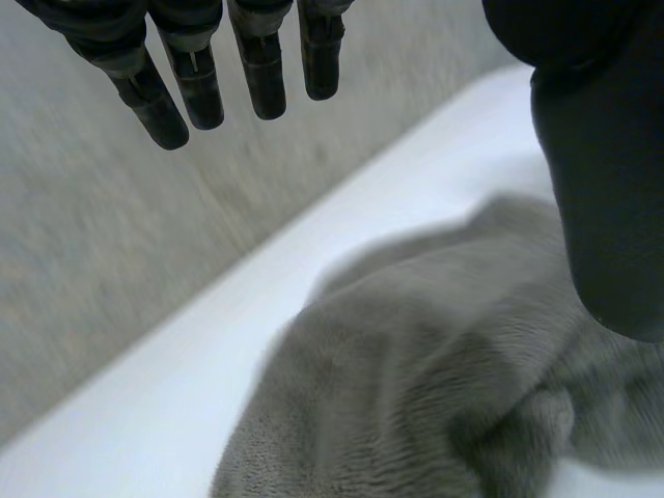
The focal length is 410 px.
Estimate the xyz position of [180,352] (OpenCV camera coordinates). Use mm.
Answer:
(-214, 140, 569)

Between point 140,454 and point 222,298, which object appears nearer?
point 140,454

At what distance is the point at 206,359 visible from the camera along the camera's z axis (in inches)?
20.80

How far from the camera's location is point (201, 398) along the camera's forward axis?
1.554ft

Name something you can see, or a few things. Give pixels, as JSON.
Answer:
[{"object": "towel", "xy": [436, 363]}]

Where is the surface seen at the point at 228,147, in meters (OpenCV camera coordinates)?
(-0.168, -0.169, 0.657)

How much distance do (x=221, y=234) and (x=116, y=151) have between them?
0.195m

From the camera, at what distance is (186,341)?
0.582 m

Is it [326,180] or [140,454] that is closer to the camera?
[140,454]

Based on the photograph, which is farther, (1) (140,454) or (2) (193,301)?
(2) (193,301)

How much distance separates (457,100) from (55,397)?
0.887 metres

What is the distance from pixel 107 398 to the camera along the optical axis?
0.556 metres

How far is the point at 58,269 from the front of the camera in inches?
22.46

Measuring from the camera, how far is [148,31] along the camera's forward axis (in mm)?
573

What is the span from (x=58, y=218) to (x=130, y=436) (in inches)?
12.26

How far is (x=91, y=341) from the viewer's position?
607mm

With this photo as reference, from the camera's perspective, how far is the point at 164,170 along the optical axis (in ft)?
2.022

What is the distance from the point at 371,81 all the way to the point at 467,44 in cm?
26.5
